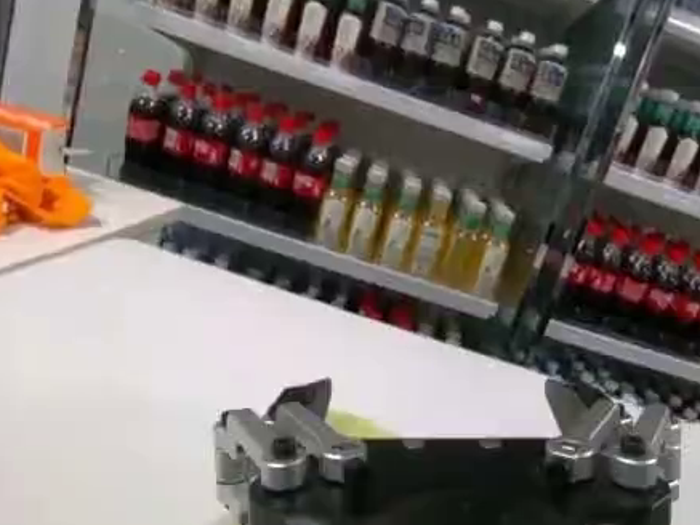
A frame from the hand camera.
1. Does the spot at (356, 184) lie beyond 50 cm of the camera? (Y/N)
Y
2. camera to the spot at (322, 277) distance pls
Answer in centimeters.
135.9 cm
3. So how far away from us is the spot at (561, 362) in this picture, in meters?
1.316 m
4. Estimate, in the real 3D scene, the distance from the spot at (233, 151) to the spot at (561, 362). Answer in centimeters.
94.4 cm
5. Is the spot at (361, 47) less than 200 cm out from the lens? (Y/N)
Y
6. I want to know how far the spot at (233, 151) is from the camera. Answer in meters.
1.119 m
